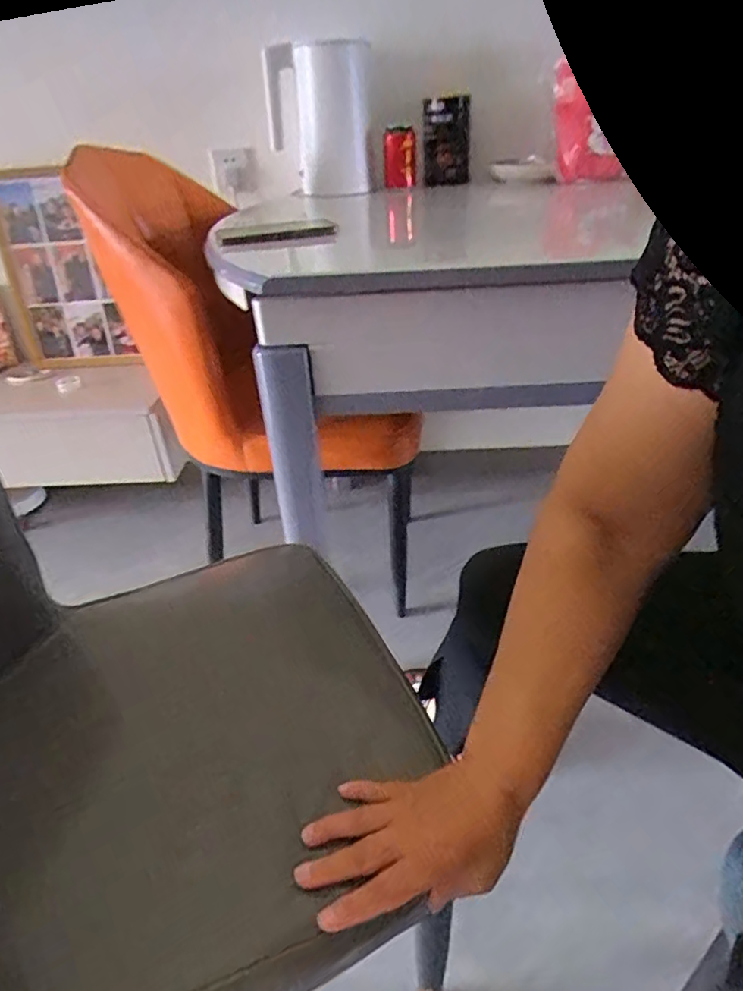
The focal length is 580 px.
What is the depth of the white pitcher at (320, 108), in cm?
114.2
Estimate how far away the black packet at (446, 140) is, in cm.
121.7
